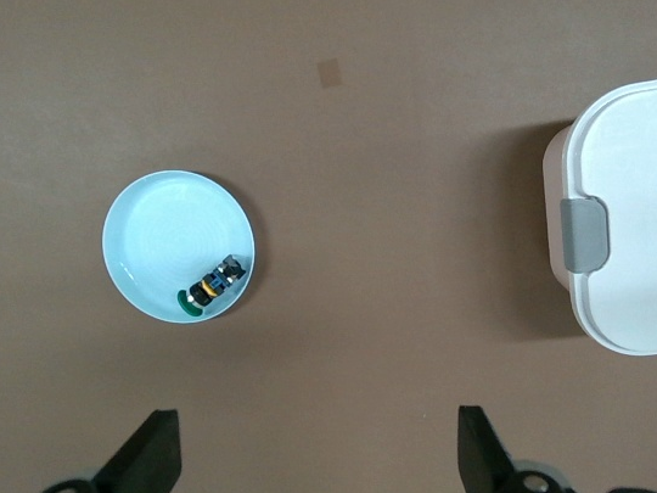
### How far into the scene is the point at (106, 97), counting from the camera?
The point at (106, 97) sits about 22.2 in away.

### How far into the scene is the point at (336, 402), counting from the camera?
The point at (336, 402) sits about 23.6 in away.

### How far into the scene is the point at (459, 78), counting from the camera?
The point at (459, 78) sits about 20.5 in away.

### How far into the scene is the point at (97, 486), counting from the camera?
The point at (97, 486) sits about 4.5 in away.

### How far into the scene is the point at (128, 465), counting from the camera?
The point at (128, 465) sits about 4.7 in away.

